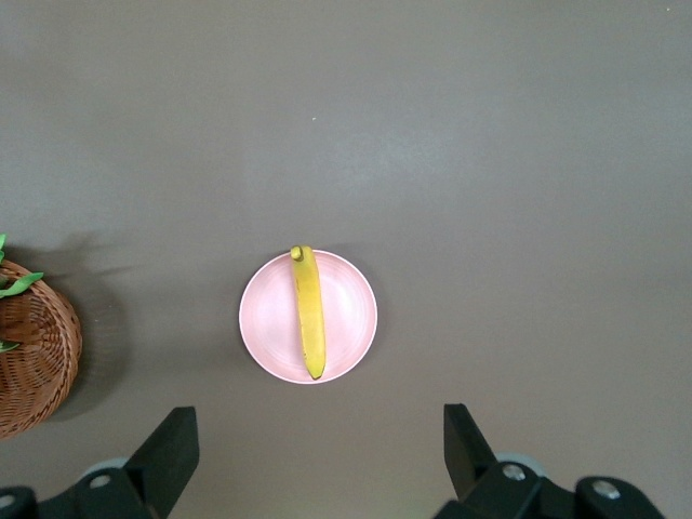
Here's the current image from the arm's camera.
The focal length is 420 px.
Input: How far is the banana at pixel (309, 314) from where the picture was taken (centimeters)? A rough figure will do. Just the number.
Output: 59
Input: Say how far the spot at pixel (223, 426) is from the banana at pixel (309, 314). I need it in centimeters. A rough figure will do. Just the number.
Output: 23
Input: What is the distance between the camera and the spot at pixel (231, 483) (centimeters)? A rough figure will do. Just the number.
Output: 65
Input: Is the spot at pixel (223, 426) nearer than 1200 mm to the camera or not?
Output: Yep
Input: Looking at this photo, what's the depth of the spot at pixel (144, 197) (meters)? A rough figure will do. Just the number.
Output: 0.59
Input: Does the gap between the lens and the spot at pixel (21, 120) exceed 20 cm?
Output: Yep
